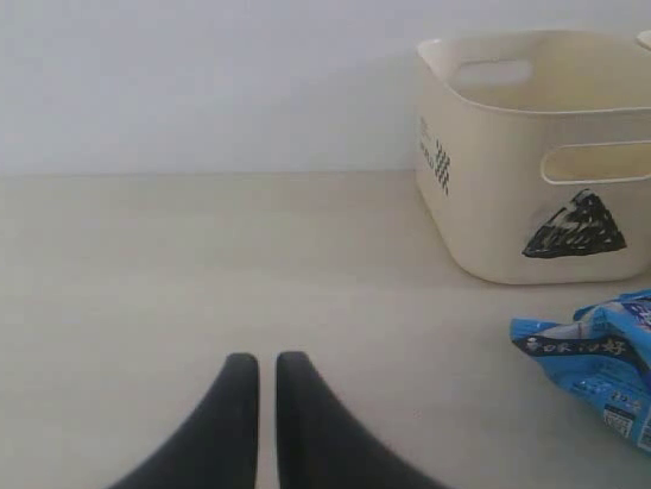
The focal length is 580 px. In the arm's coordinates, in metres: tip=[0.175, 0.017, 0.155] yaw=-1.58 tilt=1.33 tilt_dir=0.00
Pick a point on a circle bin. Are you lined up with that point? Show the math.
Circle bin: pixel (533, 157)
Where the gripper would land, going straight down: below the picture
Gap right in the picture ~ 0.168 m
Gap up in the picture ~ 0.272 m
Picture right, in the arm's axes = (cos(yaw), sin(yaw)) = (cos(-1.58), sin(-1.58)) = (-0.009, -1.000)
Picture up, in the arm's axes = (-sin(yaw), cos(yaw)) = (1.000, -0.009)
Move = gap right * picture right + gap up * picture up = 0.168 * (-0.009, -1.000) + 0.272 * (1.000, -0.009) = (0.270, -0.170) m
Target = tip + move = (0.175, 0.017) + (0.270, -0.170) = (0.445, -0.153) m
Distance to move = sqrt(0.270**2 + (-0.170)**2) = 0.319 m
Lined up (within 0.02 m)? 0.319 >= 0.02, so no
